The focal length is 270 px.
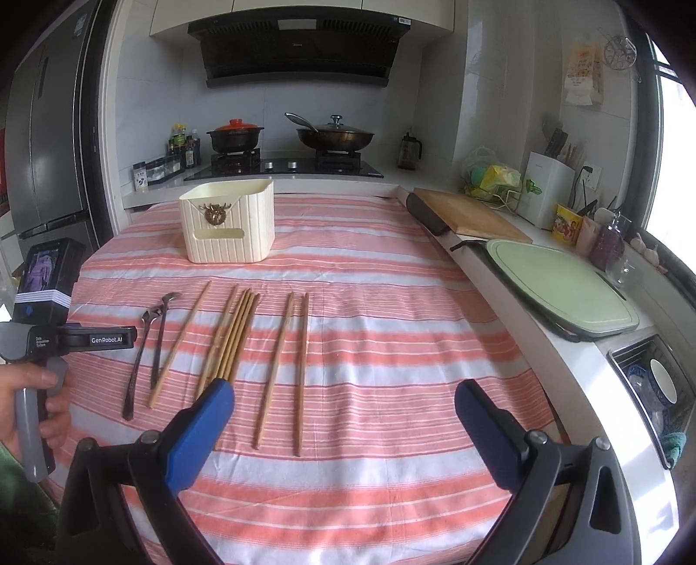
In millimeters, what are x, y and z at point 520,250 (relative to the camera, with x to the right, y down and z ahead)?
(350, -100, 439)

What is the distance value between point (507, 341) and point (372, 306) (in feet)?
0.682

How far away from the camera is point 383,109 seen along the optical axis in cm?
111.1

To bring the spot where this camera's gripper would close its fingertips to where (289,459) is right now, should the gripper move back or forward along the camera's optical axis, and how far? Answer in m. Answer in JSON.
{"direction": "forward", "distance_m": 0.067}

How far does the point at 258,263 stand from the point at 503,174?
775 millimetres

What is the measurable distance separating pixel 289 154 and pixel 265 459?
54.43 inches

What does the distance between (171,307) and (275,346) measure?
0.184 m

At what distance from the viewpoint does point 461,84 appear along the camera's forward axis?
681mm

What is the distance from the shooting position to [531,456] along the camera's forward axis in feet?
0.189

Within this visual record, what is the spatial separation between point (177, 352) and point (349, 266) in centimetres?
30.7

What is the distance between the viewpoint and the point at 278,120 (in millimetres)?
1103

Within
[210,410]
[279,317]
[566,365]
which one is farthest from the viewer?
[279,317]

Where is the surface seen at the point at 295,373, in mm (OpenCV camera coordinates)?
(-52, 79, 276)

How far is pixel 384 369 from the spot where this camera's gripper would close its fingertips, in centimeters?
17.1

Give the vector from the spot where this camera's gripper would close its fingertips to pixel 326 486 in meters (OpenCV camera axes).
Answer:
(-0.015, 0.113, 0.049)

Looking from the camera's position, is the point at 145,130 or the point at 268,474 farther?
the point at 145,130

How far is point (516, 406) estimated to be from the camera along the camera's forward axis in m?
0.246

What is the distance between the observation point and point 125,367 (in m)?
0.241

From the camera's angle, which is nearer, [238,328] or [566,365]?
[566,365]

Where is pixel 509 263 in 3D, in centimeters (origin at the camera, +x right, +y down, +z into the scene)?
(27.5, -6.2, 37.9)

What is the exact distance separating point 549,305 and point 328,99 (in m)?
1.331

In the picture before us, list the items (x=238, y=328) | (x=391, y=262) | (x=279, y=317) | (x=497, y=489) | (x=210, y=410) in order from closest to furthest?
(x=210, y=410) < (x=497, y=489) < (x=238, y=328) < (x=279, y=317) < (x=391, y=262)

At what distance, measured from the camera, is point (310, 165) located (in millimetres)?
976

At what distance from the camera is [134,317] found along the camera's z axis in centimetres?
31.0

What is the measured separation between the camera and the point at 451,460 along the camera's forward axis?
19.9 centimetres

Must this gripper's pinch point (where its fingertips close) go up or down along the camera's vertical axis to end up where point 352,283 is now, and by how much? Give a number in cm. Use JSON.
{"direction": "up", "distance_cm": 6.3}

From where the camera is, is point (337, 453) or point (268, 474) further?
point (337, 453)
